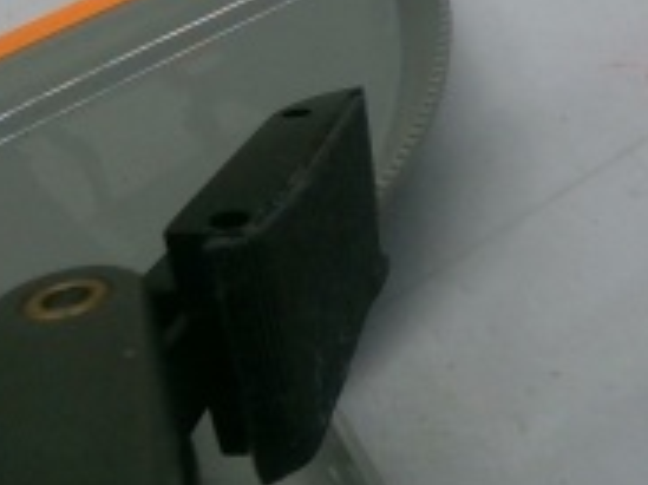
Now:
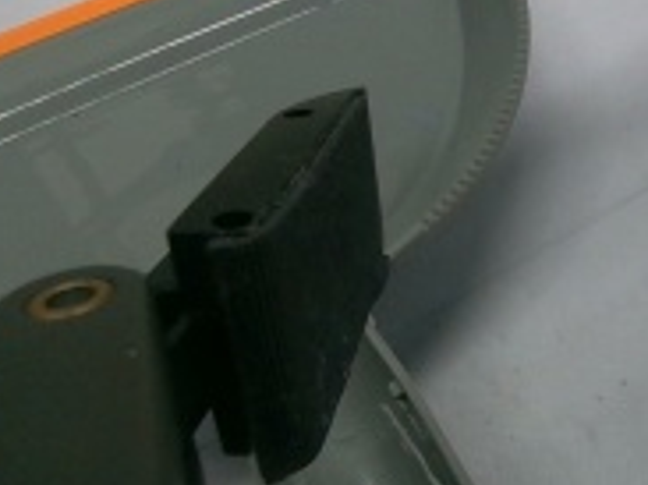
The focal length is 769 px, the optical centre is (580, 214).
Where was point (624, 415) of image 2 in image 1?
[554, 407]
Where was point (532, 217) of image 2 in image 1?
[467, 215]
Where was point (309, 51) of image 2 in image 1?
[250, 60]
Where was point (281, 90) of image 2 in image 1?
[223, 101]
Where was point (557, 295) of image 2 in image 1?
[490, 291]
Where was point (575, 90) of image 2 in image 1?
[511, 85]
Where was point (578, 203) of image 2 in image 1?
[513, 199]
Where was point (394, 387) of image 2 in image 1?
hidden
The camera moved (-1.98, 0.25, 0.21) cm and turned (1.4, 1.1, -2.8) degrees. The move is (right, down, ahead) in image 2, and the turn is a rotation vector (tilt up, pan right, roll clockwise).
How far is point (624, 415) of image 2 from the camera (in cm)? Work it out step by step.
Match in image 1: (554, 407)
Lens distortion: small
Corrected for the turn = (554, 407) rotated by (-1.4, -1.1, 2.8) degrees = (529, 425)
Disparity in x = 529 − 624 = -95 px
Pixels from centre = 529 − 580 = -51 px
Depth = (focal length × move right − pixels from centre × move ahead) ÷ disparity = (769 × (-1.98) − (-51) × 0.21) ÷ (-95) = (-1522.62 − (-10.71)) ÷ (-95) = -1511.91 ÷ (-95) = 15.9 cm
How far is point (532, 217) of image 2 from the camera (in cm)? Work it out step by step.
Match in image 1: (467, 215)
Lens distortion: small
Corrected for the turn = (467, 215) rotated by (-1.4, -1.1, 2.8) degrees = (451, 228)
Disparity in x = 451 − 532 = -81 px
Pixels from centre = 451 − 580 = -129 px
Depth = (focal length × move right − pixels from centre × move ahead) ÷ disparity = (769 × (-1.98) − (-129) × 0.21) ÷ (-81) = (-1522.62 − (-27.09)) ÷ (-81) = -1495.53 ÷ (-81) = 18.5 cm
